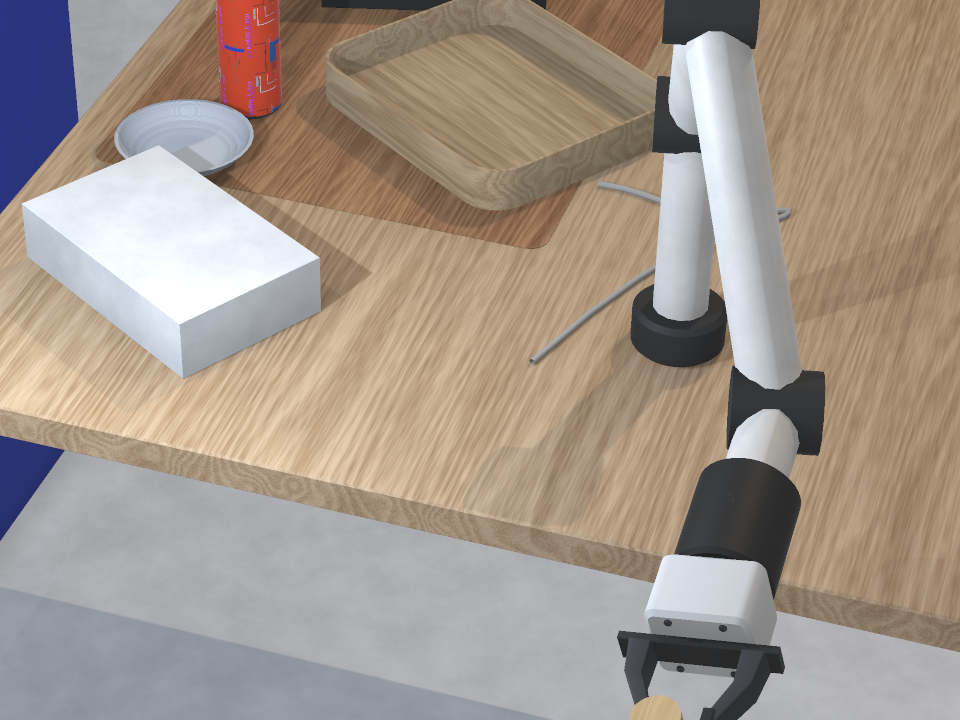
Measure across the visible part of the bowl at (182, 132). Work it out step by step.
Physical size ≈ 11.0 cm
Edge pixels: (123, 120), (248, 147)
Size in pixels = sqrt((248 - 123)^2 + (147 - 120)^2) = 128 px
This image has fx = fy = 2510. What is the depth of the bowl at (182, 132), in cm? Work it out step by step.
Distance from the camera = focal length * physical size / size in pixels = 2510 * 11.0 / 128 = 215.7 cm
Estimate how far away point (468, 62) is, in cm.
221.7
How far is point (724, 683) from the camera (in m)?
2.697
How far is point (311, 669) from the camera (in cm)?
270.1
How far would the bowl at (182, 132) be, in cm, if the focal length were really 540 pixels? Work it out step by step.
Distance from the camera = focal length * physical size / size in pixels = 540 * 11.0 / 128 = 46.4 cm
